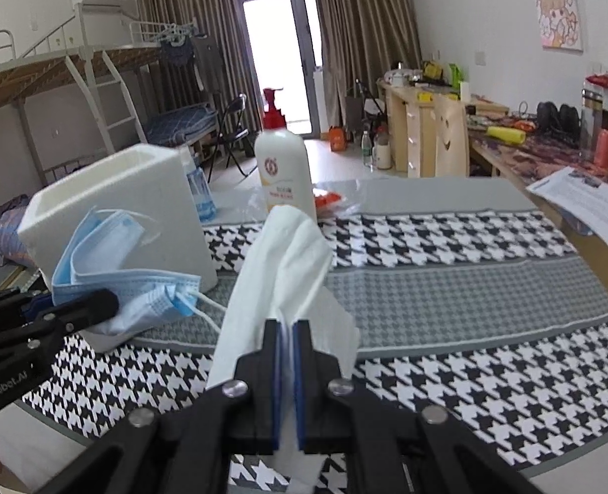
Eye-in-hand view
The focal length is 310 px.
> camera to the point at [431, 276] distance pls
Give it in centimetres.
31 cm
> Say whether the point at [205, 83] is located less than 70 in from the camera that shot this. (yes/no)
no
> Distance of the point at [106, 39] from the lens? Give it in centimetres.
234 cm
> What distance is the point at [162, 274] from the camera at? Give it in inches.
7 in
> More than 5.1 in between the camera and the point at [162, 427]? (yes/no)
no
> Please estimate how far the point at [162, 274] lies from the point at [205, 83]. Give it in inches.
137 in
